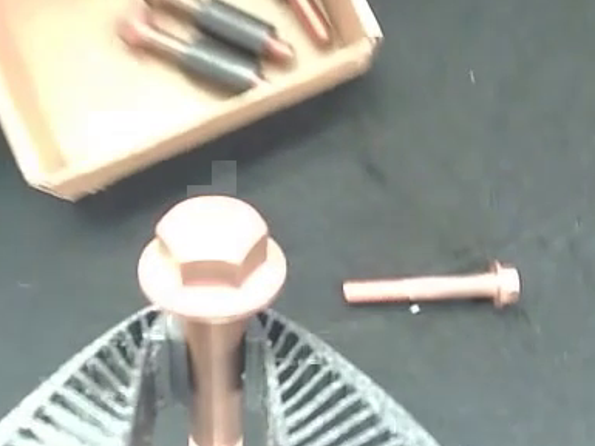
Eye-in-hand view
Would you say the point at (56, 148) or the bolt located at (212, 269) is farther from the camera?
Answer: The point at (56, 148).
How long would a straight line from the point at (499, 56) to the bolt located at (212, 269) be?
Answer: 26.7 cm.
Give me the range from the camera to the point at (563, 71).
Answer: 32.5 cm.
